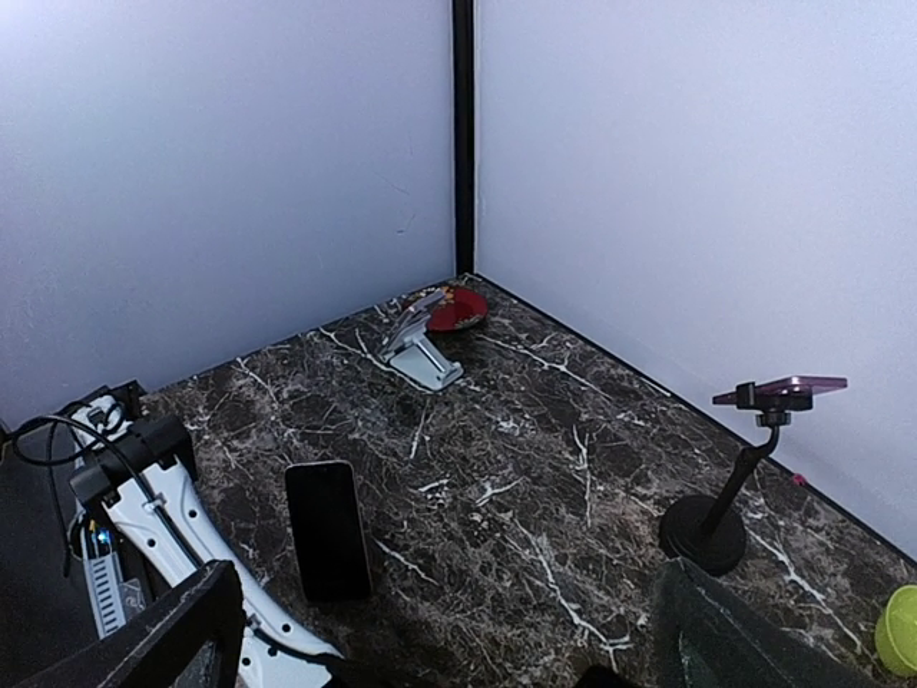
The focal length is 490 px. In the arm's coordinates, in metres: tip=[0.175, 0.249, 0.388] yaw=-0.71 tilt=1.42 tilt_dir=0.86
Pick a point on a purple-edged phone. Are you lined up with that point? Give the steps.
Purple-edged phone: at (813, 386)
Going straight down, the gripper lands: below the picture
Gap right in the picture ≈ 0.299 m
Gap up in the picture ≈ 0.200 m
Picture right, in the arm's axes = (cos(yaw), sin(yaw)) = (cos(-0.71), sin(-0.71)) = (0.758, -0.652)
Picture up, in the arm's axes = (-sin(yaw), cos(yaw)) = (0.652, 0.758)
Move = gap right × picture right + gap up × picture up = 0.299 × (0.758, -0.652) + 0.200 × (0.652, 0.758) = (0.357, -0.043) m
New position = tip + move = (0.175, 0.249) + (0.357, -0.043) = (0.532, 0.206) m
Distance to move = √(0.357² + (-0.043)²) = 0.360 m
Lined up (within 0.02 m)? 0.360 ≥ 0.02, so no
